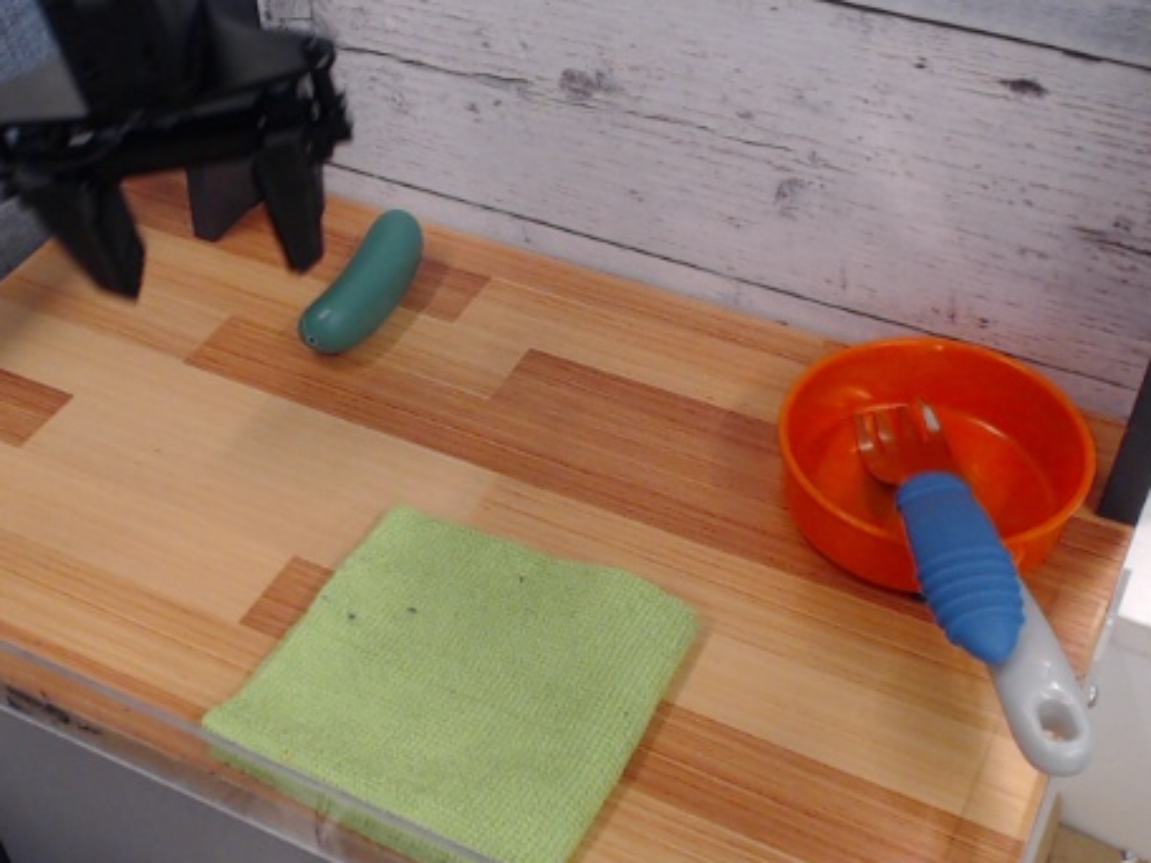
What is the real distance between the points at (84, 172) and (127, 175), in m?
0.012
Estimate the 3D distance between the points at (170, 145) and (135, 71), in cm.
3.1
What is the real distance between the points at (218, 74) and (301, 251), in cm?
5.9
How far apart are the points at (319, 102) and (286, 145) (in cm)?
1.5
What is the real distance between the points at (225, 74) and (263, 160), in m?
0.024
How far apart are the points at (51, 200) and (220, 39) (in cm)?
6.4
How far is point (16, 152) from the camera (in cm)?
42.4
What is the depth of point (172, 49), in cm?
38.7
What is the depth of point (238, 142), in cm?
42.0
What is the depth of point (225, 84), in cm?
40.2
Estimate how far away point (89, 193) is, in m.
0.429
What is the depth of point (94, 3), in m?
0.373
